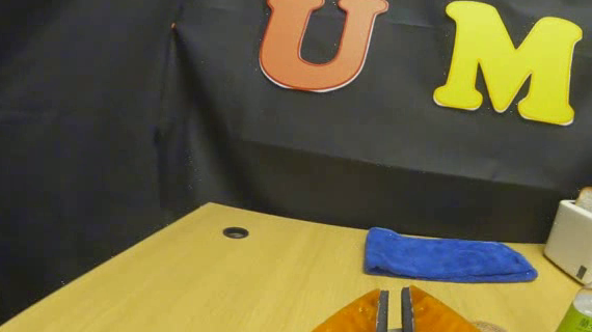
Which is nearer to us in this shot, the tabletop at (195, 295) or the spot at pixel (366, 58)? The tabletop at (195, 295) is closer to the camera.
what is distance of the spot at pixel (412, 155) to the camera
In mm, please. I'd estimate 684 mm.
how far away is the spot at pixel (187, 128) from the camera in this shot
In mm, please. About 886 mm from the camera.
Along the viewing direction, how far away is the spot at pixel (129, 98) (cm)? Roughly 77.9 cm.
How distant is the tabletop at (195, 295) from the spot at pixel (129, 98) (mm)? Looks like 599 mm.
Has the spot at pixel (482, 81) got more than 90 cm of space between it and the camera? no
